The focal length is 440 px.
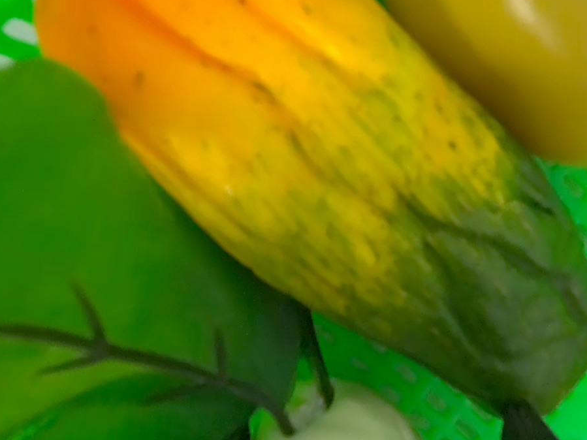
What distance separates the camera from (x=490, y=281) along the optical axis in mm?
75

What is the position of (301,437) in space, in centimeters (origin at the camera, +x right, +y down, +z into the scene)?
(0.3, 4.0, 9.1)

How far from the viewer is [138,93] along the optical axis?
0.07 m

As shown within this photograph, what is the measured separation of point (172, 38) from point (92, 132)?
17mm

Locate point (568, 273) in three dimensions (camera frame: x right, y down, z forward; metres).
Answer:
(0.054, 0.010, 0.079)

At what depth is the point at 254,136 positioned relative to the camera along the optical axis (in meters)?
0.07

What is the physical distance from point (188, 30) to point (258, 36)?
1.0 centimetres

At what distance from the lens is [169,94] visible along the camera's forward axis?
68mm

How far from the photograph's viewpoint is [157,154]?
0.07 metres

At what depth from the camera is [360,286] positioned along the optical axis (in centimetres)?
7.6

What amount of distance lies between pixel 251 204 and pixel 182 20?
0.089 ft

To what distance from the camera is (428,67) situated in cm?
7.1

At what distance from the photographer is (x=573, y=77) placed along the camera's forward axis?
7.0cm

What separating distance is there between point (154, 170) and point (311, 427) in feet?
0.18

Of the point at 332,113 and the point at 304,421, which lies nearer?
the point at 332,113

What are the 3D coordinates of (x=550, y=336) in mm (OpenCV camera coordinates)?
(51, 22, 81)

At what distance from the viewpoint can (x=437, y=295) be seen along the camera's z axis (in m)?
0.07

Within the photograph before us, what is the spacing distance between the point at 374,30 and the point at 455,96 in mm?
18

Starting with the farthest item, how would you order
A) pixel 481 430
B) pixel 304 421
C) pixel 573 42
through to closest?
pixel 481 430, pixel 304 421, pixel 573 42

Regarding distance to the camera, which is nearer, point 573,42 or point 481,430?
point 573,42

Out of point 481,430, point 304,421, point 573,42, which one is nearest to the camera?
point 573,42

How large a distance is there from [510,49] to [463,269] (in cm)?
3.8
